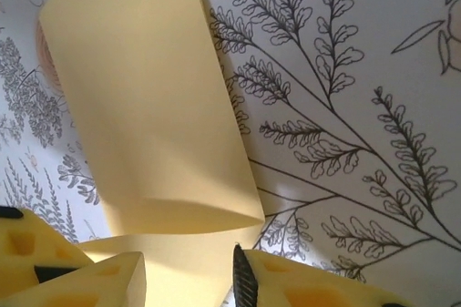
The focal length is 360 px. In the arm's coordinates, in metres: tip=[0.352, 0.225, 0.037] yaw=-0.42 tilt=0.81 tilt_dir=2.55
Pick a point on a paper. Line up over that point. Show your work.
Paper: at (125, 24)
Spot straight below the gripper: (248, 228)
Error right in the picture ≈ -0.053 m
Error up in the picture ≈ 0.061 m
Picture right, in the arm's axes = (cos(yaw), sin(yaw)) = (cos(-0.42), sin(-0.42)) = (0.913, -0.408)
Picture up, in the arm's axes = (-sin(yaw), cos(yaw)) = (0.408, 0.913)
Move = error right × picture right + error up × picture up = -0.053 × (0.913, -0.408) + 0.061 × (0.408, 0.913) = (-0.024, 0.077) m
New position = tip + move = (0.352, 0.225) + (-0.024, 0.077) = (0.328, 0.302) m
Length of the move = √((-0.024)² + 0.077²) = 0.081 m
Already lined up (within 0.02 m)? 0.081 ≥ 0.02, so no
